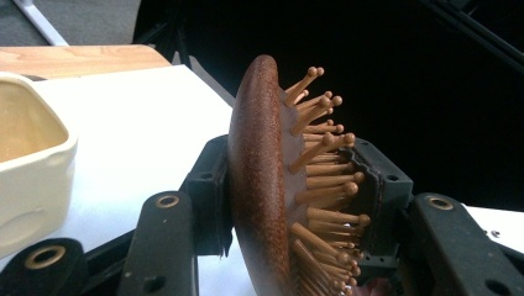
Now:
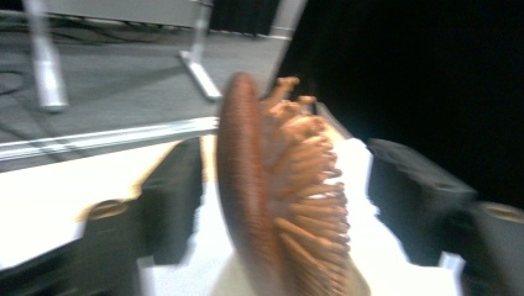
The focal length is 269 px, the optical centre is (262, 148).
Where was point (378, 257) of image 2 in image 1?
[177, 158]
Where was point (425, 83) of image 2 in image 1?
[278, 31]
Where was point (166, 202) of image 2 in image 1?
on the gripper
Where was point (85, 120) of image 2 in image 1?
out of view
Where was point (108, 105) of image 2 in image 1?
out of view
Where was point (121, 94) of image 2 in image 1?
out of view
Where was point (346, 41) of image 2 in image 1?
out of view
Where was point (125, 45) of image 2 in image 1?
out of view
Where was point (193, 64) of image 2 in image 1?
[27, 5]
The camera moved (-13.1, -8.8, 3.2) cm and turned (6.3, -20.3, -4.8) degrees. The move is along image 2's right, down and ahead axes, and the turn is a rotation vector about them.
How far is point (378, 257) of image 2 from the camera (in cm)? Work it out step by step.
In image 1: (177, 158)
Lens distortion: small
Without the rotation = (177, 158) rotated by (-6.3, 20.3, 4.8) degrees = (273, 184)
Shift in x = 273 - 378 = -105 px
Pixels from centre = 273 - 262 = 11 px
Depth = (focal length * move right - pixels from centre * move ahead) / shift = (269 * (-13.1) - 11 * 3.2) / (-105) = (-3523.9 - 35.2) / (-105) = -3559.1 / (-105) = 33.9 cm
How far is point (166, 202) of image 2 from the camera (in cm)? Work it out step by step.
In image 1: it moves with the camera, so can't triangulate
Depth: about 6.5 cm
